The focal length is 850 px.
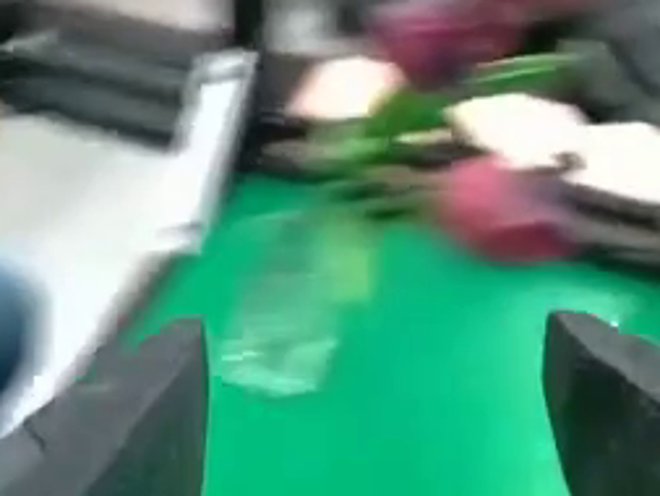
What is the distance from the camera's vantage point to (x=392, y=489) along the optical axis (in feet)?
1.62

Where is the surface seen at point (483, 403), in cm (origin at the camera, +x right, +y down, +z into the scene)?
(9.6, 9.7, 54.1)

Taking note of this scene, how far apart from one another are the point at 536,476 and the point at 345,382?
127mm

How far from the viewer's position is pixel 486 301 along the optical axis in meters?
0.60

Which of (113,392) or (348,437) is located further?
(348,437)

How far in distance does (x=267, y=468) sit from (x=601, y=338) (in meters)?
0.43

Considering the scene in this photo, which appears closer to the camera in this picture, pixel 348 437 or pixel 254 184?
pixel 348 437

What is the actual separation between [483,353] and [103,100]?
39.8 centimetres

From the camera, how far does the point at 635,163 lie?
0.70m

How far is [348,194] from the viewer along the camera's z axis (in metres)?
0.35

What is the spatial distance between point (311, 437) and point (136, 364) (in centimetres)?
44.0

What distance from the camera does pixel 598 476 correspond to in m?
0.09

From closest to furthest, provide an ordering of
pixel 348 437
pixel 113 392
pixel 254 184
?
pixel 113 392 → pixel 348 437 → pixel 254 184

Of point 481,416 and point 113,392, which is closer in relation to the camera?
point 113,392

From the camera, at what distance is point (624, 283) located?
62.1 centimetres

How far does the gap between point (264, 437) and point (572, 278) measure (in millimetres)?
257

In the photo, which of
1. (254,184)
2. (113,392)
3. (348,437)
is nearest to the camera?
(113,392)

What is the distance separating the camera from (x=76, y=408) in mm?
77

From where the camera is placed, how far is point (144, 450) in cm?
7.7

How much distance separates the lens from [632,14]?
0.38 meters

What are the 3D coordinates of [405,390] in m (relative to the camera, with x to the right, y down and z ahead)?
(0.047, 0.090, 0.544)

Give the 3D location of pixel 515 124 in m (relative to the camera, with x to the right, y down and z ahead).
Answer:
(0.158, -0.108, 0.734)

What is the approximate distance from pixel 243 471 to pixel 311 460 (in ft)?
0.13
